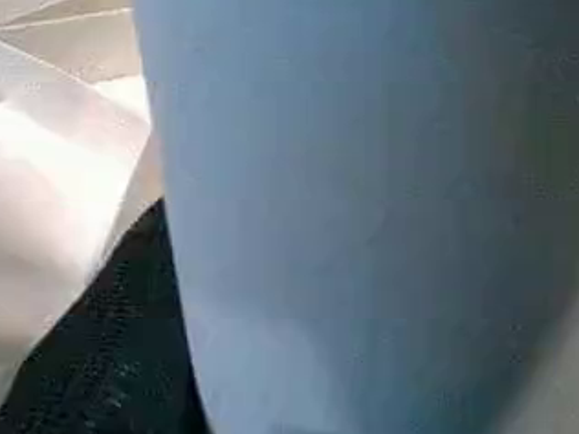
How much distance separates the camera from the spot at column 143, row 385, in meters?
Roughly 0.071 meters from the viewpoint.

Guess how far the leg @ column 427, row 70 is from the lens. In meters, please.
Estimated at 0.044 meters.

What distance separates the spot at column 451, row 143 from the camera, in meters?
Maybe 0.046 meters.

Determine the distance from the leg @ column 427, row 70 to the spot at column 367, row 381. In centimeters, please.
roughly 2.8 centimeters

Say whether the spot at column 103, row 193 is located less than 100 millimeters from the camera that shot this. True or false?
False

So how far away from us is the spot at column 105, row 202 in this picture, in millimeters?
I'd say 250 millimeters.

